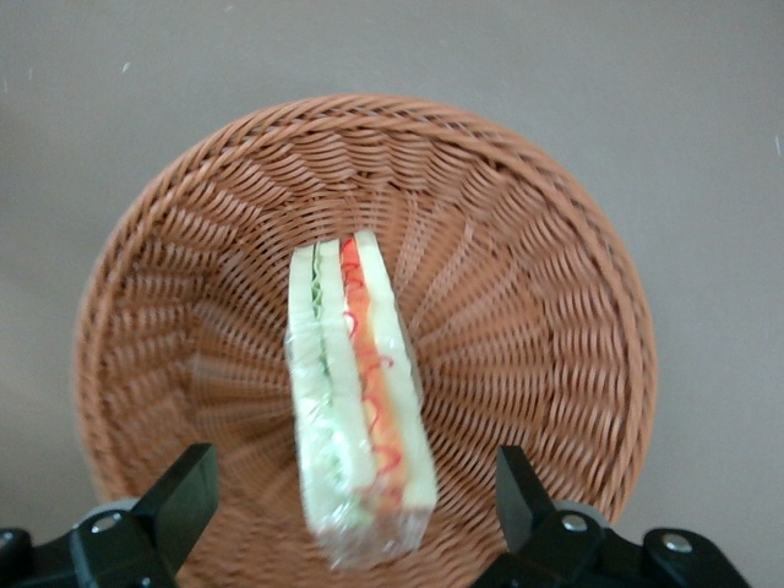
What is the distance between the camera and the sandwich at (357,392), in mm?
approximately 191 millimeters
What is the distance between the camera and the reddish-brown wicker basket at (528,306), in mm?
approximately 275 millimeters
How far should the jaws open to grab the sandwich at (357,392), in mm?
approximately 54 millimeters
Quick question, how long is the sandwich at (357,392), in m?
approximately 0.155 meters
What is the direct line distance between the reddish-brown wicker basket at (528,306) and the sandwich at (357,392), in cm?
approximately 12.9 centimeters
